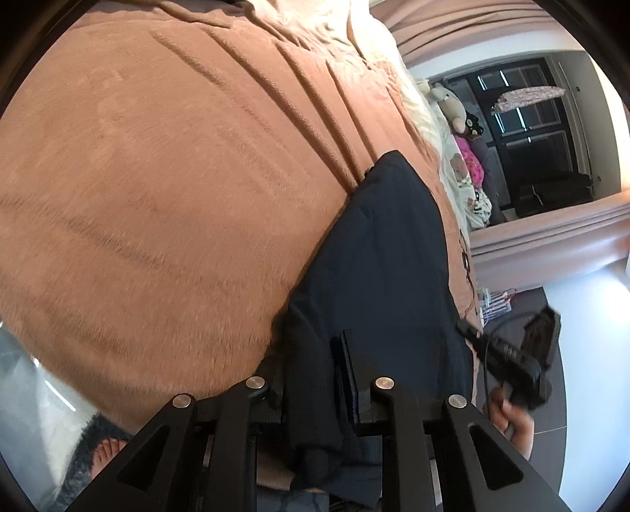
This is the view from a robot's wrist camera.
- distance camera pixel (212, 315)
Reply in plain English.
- Around 82 mm.
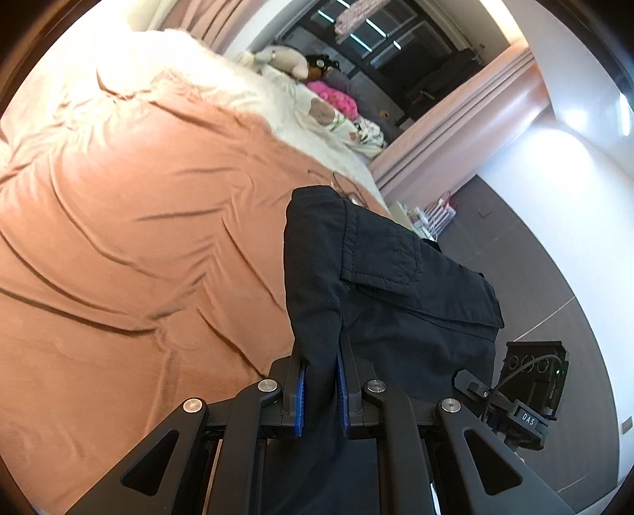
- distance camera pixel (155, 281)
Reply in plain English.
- Around 242 mm.
